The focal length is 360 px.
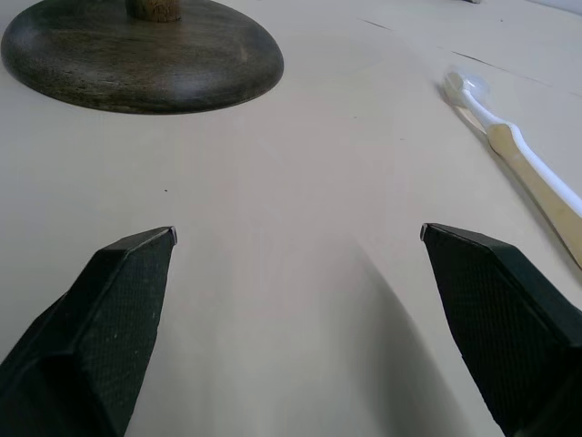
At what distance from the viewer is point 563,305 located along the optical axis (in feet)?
0.200

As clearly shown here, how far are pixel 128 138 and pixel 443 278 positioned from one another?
0.137m

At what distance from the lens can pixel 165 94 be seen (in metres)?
0.171

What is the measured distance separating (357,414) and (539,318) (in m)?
0.052

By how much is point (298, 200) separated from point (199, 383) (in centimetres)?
8.0

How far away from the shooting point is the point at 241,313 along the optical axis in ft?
0.352

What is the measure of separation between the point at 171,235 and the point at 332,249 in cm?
5.9

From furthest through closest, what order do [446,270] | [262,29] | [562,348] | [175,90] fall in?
[262,29], [175,90], [446,270], [562,348]

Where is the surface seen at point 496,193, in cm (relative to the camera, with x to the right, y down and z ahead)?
(10.2, -1.1, 17.3)

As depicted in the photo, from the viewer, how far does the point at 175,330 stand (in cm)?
10.1

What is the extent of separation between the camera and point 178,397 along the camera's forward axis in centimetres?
8.8

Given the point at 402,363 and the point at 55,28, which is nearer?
the point at 402,363

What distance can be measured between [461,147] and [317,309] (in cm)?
14.1

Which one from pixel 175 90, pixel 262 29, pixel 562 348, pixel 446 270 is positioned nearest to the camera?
pixel 562 348

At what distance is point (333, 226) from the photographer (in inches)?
5.49

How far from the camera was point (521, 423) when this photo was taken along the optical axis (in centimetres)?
6.3

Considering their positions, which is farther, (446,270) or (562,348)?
(446,270)

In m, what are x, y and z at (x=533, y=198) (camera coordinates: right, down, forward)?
(0.118, -0.008, 0.171)

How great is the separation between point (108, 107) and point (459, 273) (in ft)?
0.533

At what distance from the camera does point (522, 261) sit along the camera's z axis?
0.230 feet

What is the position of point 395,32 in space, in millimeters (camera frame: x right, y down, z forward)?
(93, -159, 309)

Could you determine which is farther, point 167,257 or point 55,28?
point 55,28

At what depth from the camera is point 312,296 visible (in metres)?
0.115
